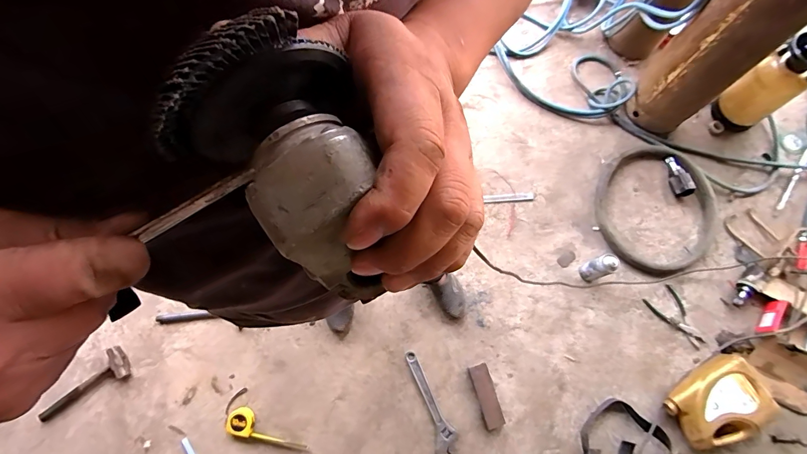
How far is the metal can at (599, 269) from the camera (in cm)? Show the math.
Edge pixels: (579, 276), (619, 258)
Real size parallel to the image plane ≈ 15.4 cm
Size in the image = √((619 - 579)² + (276 - 258)²) = 44 px
Focal length ≈ 380 px
Distance = focal length × real size / size in the image = 380 × 15.4 / 44 = 133.0 cm
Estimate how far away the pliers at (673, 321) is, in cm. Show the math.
Edge pixels: (642, 299), (706, 343)
Real size parallel to the image plane ≈ 29.2 cm
Size in the image = √((706 - 642)² + (343 - 299)²) = 78 px
Distance = focal length × real size / size in the image = 380 × 29.2 / 78 = 142.3 cm
